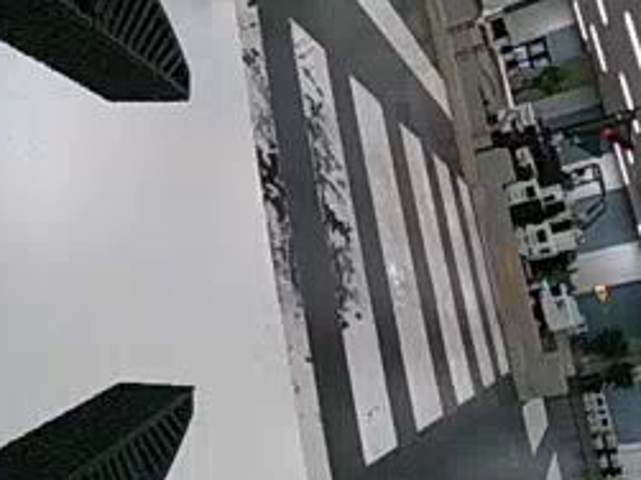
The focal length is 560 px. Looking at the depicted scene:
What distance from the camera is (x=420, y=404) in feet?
10.718

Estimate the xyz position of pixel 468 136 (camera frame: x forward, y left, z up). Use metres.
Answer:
(6.617, -1.818, 1.268)

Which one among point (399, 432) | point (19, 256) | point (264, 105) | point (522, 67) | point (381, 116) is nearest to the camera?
point (19, 256)

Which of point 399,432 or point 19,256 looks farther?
point 399,432

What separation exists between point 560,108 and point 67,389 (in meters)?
15.580

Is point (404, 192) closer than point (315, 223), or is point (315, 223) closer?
point (315, 223)

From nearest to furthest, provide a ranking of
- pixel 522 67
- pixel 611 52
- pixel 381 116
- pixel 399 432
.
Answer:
pixel 399 432
pixel 381 116
pixel 611 52
pixel 522 67

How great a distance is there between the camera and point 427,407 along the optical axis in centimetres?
334.8

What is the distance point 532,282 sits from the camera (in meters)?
8.910

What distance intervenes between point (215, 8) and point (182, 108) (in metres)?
0.201

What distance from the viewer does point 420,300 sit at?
3765mm

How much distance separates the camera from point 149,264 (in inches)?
21.17

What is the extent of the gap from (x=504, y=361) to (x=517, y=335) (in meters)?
0.852

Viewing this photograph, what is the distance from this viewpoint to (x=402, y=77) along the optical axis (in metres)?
4.840

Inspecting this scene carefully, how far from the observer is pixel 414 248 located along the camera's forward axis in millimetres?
3935

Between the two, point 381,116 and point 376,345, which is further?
point 381,116

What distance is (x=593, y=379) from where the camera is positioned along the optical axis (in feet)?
44.091

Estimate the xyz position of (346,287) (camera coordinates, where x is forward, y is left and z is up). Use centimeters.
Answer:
(274.8, -13.4, -23.3)

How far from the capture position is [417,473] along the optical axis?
295.7 cm

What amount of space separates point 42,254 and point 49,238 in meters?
0.015

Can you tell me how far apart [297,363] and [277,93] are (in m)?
1.242

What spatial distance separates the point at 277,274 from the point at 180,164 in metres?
1.611

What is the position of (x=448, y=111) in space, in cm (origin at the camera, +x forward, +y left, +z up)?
(659.6, -155.7, 156.8)
